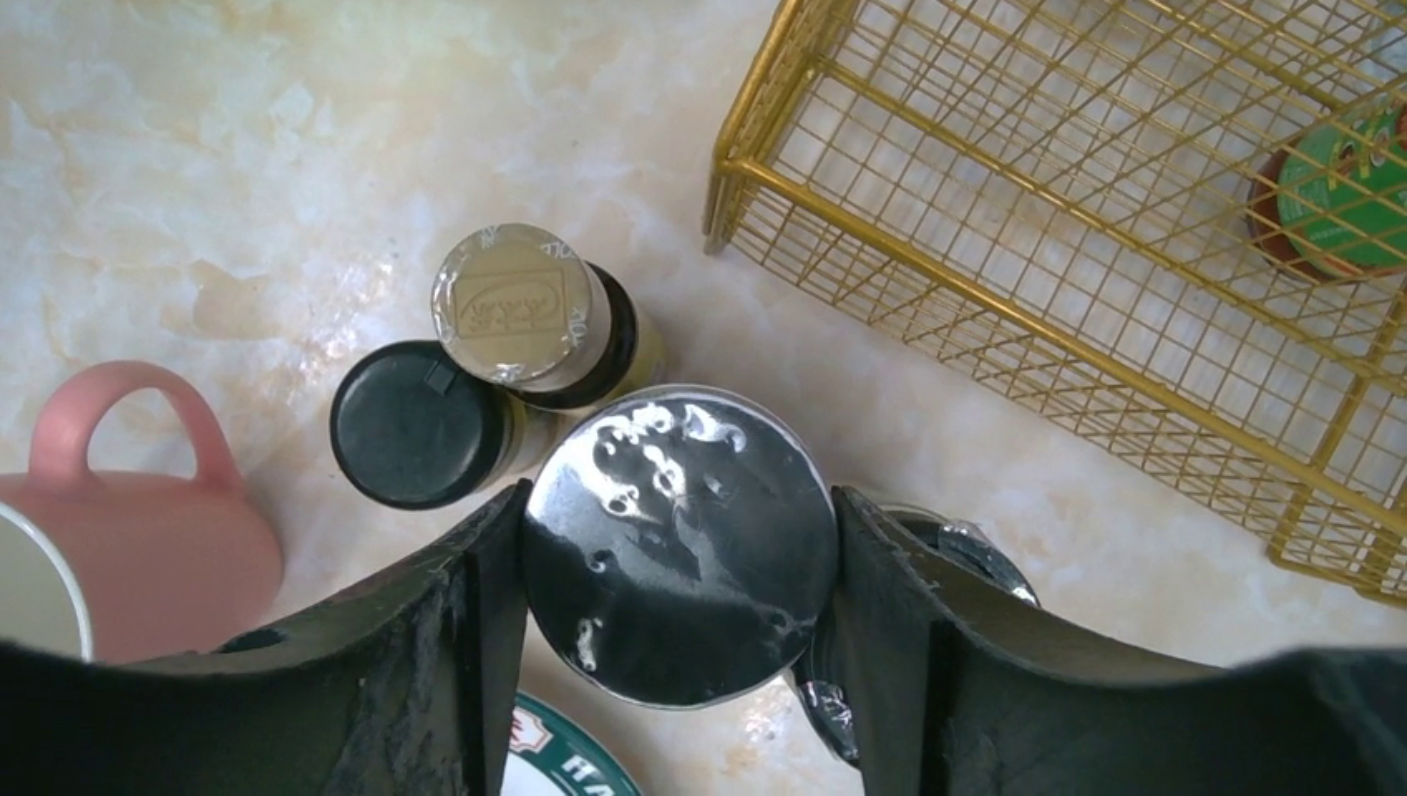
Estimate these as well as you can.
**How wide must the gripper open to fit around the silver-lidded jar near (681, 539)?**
5.5 cm

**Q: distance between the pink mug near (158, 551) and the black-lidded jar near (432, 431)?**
9.9 cm

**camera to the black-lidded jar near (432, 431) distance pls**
16.9 cm

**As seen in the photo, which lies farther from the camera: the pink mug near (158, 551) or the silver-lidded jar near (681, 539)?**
the pink mug

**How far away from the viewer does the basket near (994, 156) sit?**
25.5 cm

